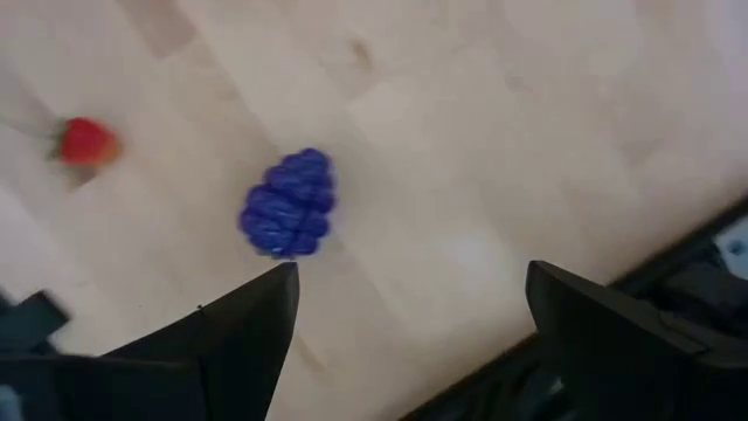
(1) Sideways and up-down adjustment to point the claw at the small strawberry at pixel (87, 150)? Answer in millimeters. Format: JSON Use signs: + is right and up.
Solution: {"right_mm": -168, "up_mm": 16}
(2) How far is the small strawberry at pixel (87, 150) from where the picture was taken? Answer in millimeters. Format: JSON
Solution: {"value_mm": 205}
